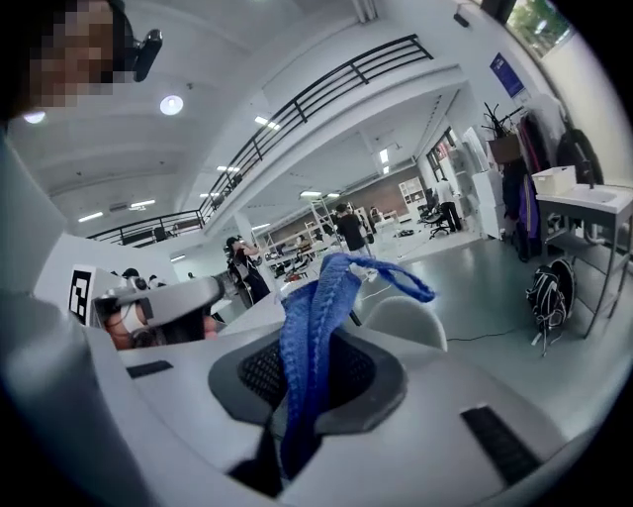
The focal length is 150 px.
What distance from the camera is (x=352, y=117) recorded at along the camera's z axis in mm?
1797

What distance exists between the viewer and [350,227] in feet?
9.40

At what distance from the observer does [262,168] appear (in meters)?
2.71

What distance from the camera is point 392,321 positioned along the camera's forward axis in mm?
450

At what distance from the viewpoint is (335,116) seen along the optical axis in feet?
6.10

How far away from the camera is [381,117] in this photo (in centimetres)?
175.2

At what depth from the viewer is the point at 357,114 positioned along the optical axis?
5.734 feet

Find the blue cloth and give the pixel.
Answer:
(316, 317)

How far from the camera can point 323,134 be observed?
2.07m

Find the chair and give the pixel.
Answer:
[406, 323]
